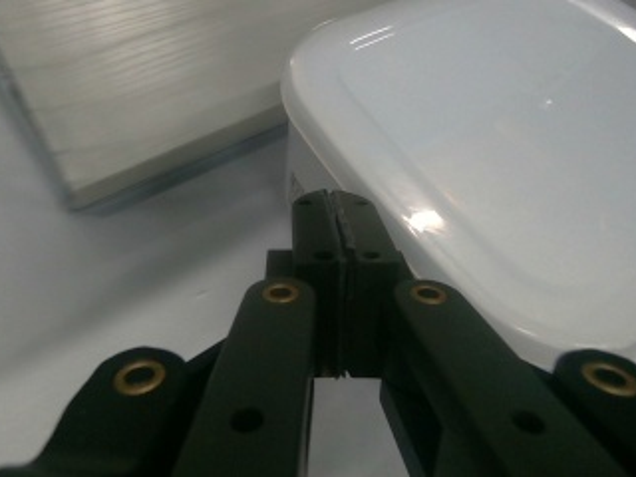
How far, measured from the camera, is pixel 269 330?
6.8 cm

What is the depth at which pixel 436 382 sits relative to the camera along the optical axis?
61mm

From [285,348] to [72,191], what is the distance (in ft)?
0.378

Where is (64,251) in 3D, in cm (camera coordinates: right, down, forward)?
(-8.7, 0.4, 14.3)

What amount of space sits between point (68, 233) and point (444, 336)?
0.134 m

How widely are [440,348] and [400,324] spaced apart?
1.0cm

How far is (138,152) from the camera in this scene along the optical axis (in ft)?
0.495

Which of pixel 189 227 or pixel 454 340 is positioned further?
pixel 189 227

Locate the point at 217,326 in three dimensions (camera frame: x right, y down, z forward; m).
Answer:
(-0.032, 0.029, 0.137)

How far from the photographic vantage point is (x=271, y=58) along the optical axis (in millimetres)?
186

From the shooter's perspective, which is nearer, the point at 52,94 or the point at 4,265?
the point at 4,265

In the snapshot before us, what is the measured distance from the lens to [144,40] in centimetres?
18.4

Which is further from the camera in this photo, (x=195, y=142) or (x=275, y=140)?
(x=275, y=140)

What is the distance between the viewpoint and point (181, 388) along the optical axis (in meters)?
0.060

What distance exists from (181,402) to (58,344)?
91 mm

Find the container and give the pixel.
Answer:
(515, 150)

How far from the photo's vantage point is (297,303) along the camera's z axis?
0.245 ft

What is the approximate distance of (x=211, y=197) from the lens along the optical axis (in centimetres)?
16.2
